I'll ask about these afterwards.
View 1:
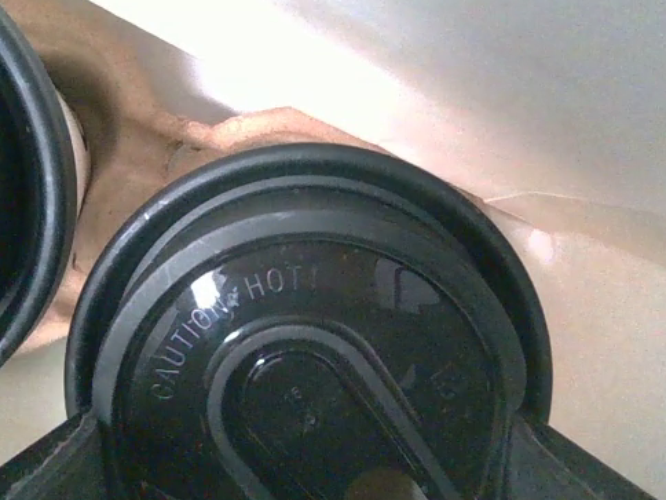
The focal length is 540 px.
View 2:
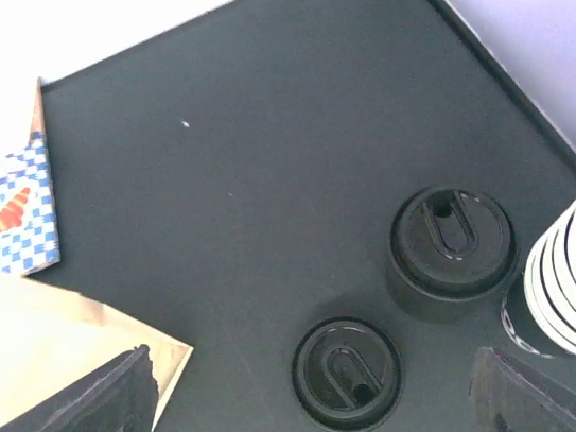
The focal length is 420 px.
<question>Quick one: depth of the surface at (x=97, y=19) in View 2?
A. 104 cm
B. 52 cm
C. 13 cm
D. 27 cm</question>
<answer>B</answer>
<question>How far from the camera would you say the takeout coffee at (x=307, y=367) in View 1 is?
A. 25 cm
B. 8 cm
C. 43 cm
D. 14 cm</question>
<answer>B</answer>
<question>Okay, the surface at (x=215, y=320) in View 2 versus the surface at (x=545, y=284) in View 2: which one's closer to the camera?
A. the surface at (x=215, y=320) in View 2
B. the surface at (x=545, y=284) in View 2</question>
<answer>B</answer>
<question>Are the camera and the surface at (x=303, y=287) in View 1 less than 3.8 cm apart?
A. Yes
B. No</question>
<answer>B</answer>
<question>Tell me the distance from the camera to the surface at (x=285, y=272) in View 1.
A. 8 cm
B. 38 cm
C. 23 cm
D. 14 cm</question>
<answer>A</answer>
